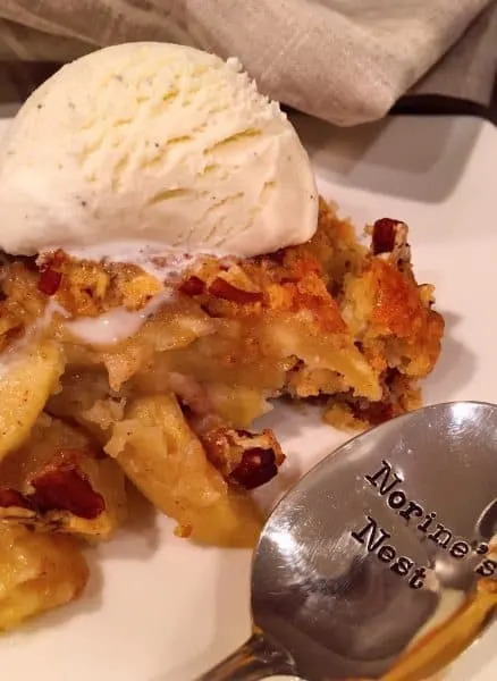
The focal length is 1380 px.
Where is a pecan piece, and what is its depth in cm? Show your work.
Location: (242, 454)
Endpoints: (196, 434), (277, 469)
Size in the image = sqrt((277 - 196)^2 + (469 - 434)^2) = 88 px
Real size ≈ 1.5 cm
Depth = focal length * real size / size in the image = 1380 * 1.5 / 88 = 23.5 cm
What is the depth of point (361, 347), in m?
0.246
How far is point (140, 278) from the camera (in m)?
0.234
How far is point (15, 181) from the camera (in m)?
0.233
